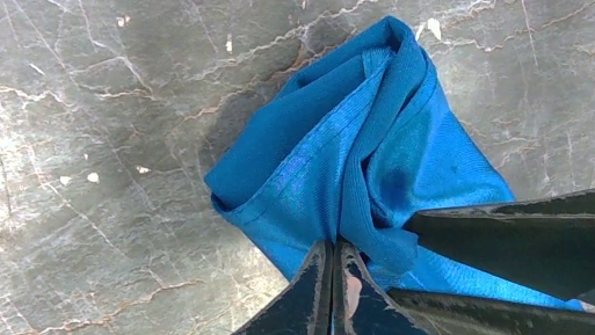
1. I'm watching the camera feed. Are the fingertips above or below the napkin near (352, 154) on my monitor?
below
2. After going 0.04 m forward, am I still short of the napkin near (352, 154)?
no
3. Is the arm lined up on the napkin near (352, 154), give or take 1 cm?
no
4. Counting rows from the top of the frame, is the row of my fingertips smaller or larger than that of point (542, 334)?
smaller
